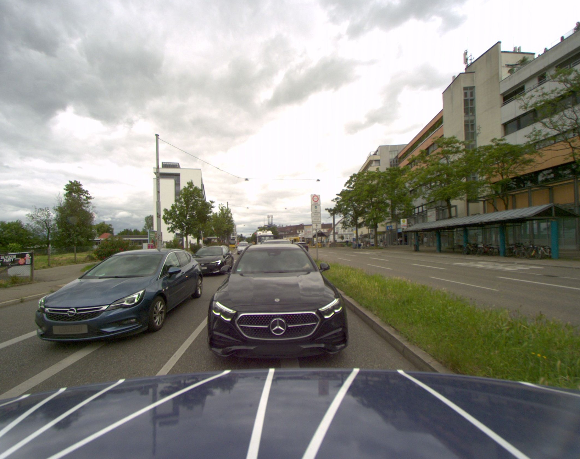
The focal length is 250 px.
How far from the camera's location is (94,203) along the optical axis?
5203cm

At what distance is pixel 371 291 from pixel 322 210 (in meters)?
9.02

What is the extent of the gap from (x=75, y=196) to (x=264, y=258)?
63.2 m

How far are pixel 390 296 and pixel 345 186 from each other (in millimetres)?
38099

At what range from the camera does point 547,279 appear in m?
11.8

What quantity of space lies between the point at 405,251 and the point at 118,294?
32225 mm

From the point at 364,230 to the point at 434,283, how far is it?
65468 mm

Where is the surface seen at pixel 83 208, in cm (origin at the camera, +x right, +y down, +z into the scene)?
(-4447, -449, 5075)

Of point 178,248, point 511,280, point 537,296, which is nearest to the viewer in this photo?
point 537,296

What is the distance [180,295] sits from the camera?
17.4 feet

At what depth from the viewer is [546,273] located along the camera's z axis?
13593 mm

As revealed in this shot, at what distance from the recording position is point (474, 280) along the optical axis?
1112cm

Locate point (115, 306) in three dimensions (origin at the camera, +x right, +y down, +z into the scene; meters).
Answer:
(-2.68, 1.18, 3.57)

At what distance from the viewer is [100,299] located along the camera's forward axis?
3.65 metres

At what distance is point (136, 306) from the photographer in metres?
3.78

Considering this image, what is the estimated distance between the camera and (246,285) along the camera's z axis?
4.03 meters

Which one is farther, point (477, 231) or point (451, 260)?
point (477, 231)

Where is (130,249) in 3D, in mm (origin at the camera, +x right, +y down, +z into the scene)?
(-10128, 1260, 15041)

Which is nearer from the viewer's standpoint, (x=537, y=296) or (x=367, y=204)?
(x=537, y=296)

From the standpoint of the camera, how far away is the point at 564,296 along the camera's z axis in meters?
8.09

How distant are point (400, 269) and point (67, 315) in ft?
49.9

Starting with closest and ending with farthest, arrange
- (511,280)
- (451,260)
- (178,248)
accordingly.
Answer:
(511,280), (451,260), (178,248)

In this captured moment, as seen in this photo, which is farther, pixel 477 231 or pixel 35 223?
pixel 35 223
